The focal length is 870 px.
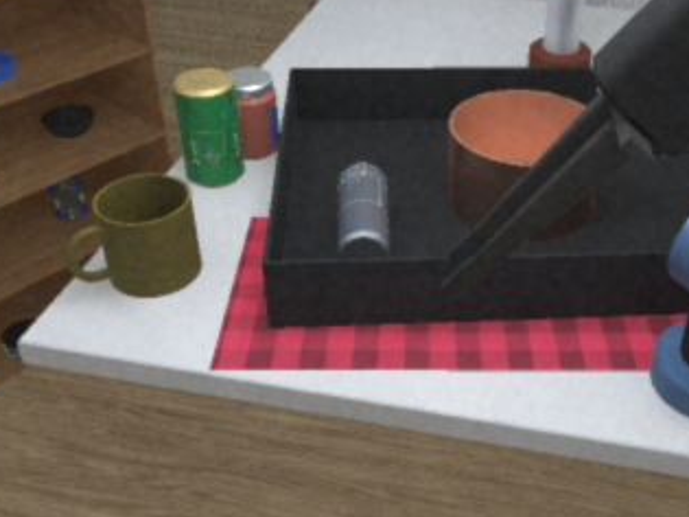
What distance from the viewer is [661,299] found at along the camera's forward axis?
80.1cm

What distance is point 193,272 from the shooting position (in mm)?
882

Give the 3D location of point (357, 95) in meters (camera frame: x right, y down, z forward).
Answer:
(0.017, -0.208, 1.112)

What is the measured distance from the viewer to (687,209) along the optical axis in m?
0.949

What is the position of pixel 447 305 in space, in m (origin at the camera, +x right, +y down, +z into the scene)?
(0.095, 0.044, 0.807)

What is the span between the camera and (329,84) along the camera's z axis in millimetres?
1104

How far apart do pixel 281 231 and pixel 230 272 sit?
0.212ft

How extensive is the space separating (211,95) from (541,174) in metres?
0.571

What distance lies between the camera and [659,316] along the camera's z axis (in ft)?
2.666

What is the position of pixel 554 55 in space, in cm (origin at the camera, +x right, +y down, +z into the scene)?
(29.9, -29.0, 121.1)

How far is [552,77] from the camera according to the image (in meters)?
1.091

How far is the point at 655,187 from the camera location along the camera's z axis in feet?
3.239

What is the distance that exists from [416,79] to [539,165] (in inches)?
26.53

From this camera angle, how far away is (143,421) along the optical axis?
1.695 meters

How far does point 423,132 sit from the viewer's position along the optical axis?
1.104 metres
